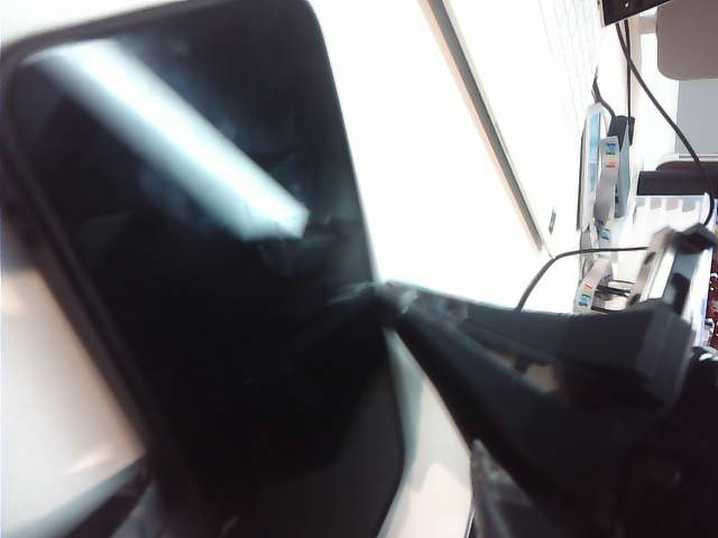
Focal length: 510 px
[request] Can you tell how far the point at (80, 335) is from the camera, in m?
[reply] around 0.088 m
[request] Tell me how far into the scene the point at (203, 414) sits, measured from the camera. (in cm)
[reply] around 10.6 cm
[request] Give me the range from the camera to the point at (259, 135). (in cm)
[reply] around 11.1 cm
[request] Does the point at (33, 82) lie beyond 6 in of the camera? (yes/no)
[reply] no
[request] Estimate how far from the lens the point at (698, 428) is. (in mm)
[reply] around 144 mm
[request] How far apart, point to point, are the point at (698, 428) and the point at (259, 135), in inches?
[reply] around 5.6 in
